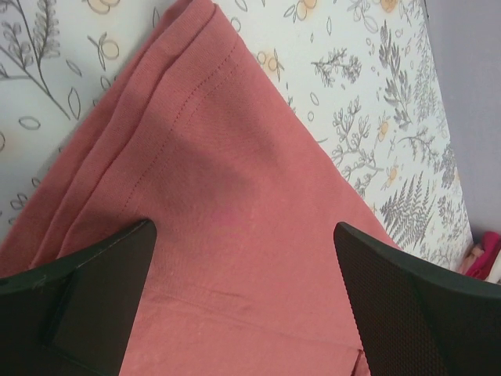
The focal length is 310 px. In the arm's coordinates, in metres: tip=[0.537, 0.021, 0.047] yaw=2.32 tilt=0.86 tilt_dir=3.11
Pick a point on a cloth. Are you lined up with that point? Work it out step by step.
Cloth: pixel (192, 145)
Where the gripper would land if lowered straight down: (213, 213)
Error right in the picture ≈ -0.013 m
Error up in the picture ≈ 0.039 m
Picture right, in the arm's axes = (cos(yaw), sin(yaw)) = (cos(2.32), sin(2.32)) = (-0.681, 0.732)
Picture up, in the arm's axes = (-sin(yaw), cos(yaw)) = (-0.732, -0.681)
Move = error right · picture right + error up · picture up = -0.013 · (-0.681, 0.732) + 0.039 · (-0.732, -0.681) = (-0.020, -0.036) m
Goal = tip + move = (0.537, 0.021) + (-0.020, -0.036) = (0.517, -0.015) m
Length of the move = √((-0.020)² + (-0.036)²) = 0.041 m
Lined up (within 0.02 m)? 0.041 ≥ 0.02, so no
